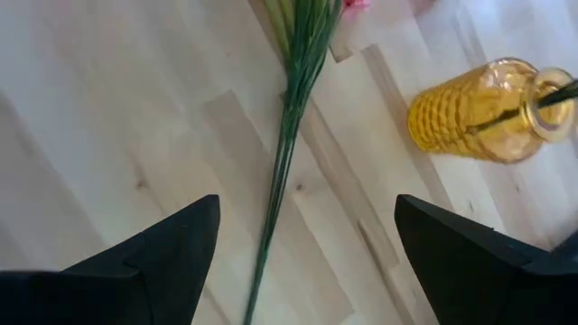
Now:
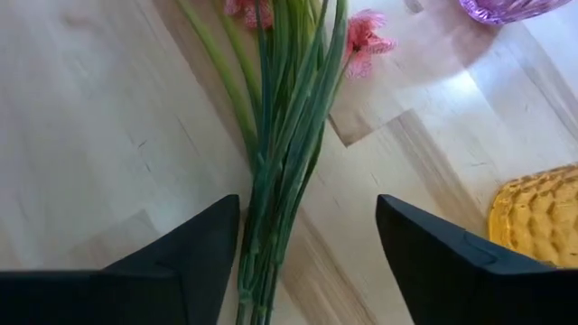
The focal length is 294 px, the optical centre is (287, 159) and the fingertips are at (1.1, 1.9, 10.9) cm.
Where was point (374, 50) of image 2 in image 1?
[359, 4]
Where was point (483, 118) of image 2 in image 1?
[418, 51]
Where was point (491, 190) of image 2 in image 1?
[413, 94]
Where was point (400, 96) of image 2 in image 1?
[371, 34]
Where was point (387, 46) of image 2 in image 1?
[367, 5]
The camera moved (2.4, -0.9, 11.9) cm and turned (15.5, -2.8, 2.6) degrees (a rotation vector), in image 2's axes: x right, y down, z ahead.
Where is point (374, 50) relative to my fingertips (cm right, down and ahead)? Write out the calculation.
Match in image 1: (359, 4)
Lens distortion: small
Corrected for the turn = (359, 4) rotated by (-15.5, 2.8, -2.6) degrees = (362, 91)
Parallax in y = 91 − 50 = 41 px
Pixels from centre = 91 − 159 = -68 px
Depth = (focal length × move down − pixels from centre × move ahead) ÷ parallax = (294 × (-0.9) − (-68) × 11.9) ÷ 41 = (-264.6 − (-809.2)) ÷ 41 = 544.6 ÷ 41 = 13.3 cm
Right of the camera = (x − centre x) × depth ÷ focal length = (374 − 287) × 13.3 ÷ 294 = 3.9 cm
Down from the camera = (y − centre y) × depth ÷ focal length = (50 − 159) × 13.3 ÷ 294 = -4.9 cm
Offset = (right, down, depth) − fingertips = (3.9, -4.9, 13.3) − (1.1, 1.9, 10.9) = (2.8, -6.8, 2.4) cm
Between the fingers? no
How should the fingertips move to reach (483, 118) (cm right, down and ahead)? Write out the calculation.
Match in image 1: (418, 51)
Lens distortion: small
Corrected for the turn = (418, 51) rotated by (-15.5, 2.8, -2.6) degrees = (424, 128)
Parallax in x = 424 − 483 = -59 px
Pixels from centre = 424 − 287 = 137 px
Depth = (focal length × move right − pixels from centre × move ahead) ÷ parallax = (294 × 2.4 − 137 × 11.9) ÷ (-59) = (705.6 − 1630.3) ÷ (-59) = -924.7 ÷ (-59) = 15.7 cm
Right of the camera = (x − centre x) × depth ÷ focal length = (483 − 287) × 15.7 ÷ 294 = 10.5 cm
Down from the camera = (y − centre y) × depth ÷ focal length = (118 − 159) × 15.7 ÷ 294 = -2.2 cm
Offset = (right, down, depth) − fingertips = (10.5, -2.2, 15.7) − (1.1, 1.9, 10.9) = (9.4, -4.1, 4.8) cm
Between the fingers? no
